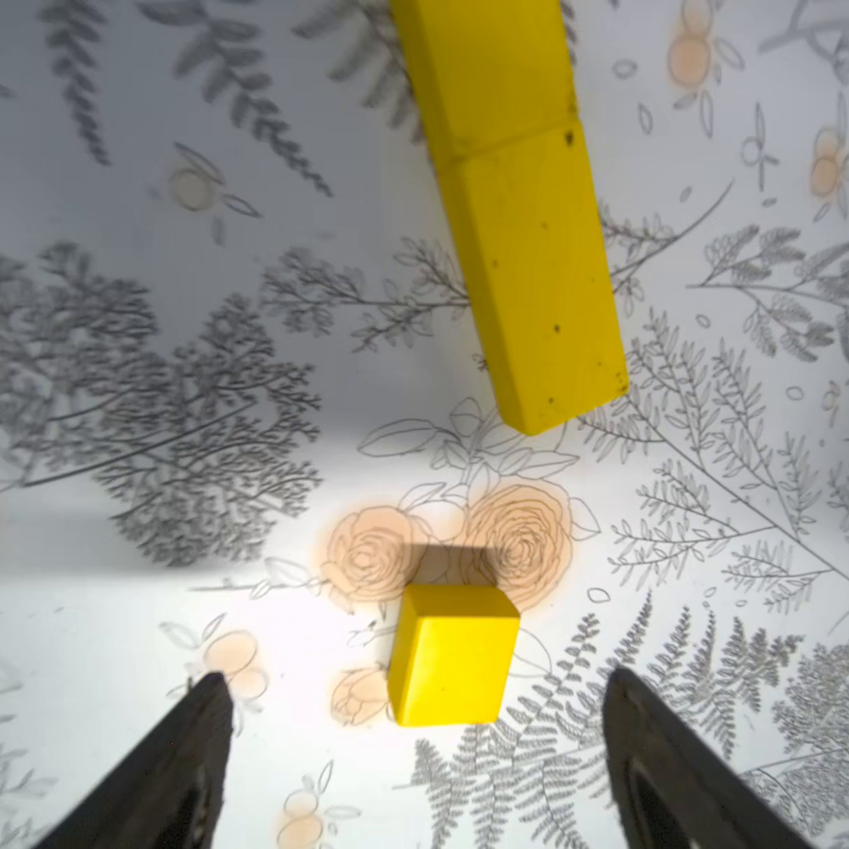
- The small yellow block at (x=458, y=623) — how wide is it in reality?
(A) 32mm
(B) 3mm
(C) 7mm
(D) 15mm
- (A) 32mm
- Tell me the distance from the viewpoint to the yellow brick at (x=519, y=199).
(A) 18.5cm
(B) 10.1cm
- (B) 10.1cm
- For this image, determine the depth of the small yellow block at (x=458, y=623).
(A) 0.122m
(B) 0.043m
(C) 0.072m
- (A) 0.122m
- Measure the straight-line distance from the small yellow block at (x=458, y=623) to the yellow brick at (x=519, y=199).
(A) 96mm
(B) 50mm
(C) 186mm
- (A) 96mm
